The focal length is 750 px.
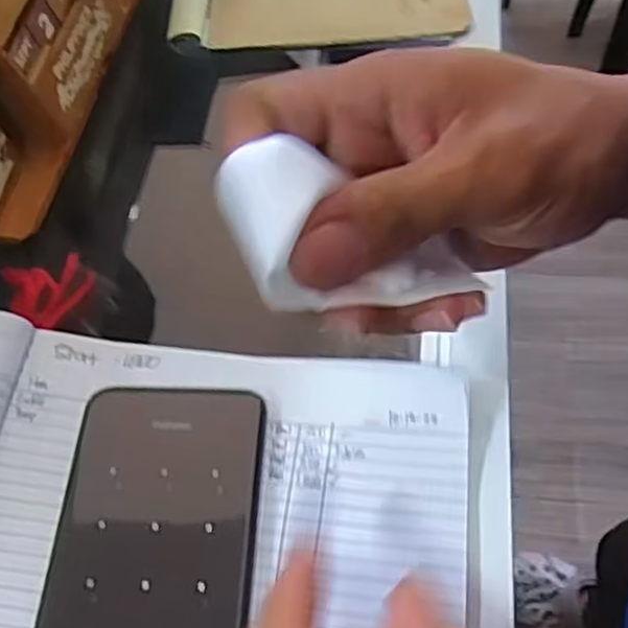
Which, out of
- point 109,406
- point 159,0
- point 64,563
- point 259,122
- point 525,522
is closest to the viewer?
point 259,122

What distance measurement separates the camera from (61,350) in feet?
1.127

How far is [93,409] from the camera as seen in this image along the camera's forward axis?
1.065 ft

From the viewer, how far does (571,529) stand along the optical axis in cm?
135.4

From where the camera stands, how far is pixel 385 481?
310 millimetres

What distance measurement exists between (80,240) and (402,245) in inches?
12.84

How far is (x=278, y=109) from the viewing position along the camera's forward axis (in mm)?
213

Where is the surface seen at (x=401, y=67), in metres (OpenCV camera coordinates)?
(0.026, -0.073, 0.216)

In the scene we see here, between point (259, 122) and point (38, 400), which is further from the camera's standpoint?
point (38, 400)

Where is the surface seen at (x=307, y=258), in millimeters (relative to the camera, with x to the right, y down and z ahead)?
(-2, -15, 197)

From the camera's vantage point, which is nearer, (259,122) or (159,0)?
(259,122)

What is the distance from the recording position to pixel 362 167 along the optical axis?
22.5 centimetres

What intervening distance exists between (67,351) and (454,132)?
0.213 m

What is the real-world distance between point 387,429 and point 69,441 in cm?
13.3

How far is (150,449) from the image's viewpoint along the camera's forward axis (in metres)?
0.316

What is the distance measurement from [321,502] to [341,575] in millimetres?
28

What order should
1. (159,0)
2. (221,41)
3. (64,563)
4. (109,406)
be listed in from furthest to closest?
(159,0), (221,41), (109,406), (64,563)

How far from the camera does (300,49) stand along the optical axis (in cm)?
43.6

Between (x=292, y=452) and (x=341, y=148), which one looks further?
(x=292, y=452)

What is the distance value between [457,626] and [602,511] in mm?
1195

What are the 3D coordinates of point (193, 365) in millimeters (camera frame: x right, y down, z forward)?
(-53, 22, 342)

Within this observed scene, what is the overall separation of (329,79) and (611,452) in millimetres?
1359

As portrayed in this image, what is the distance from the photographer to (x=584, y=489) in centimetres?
139.0
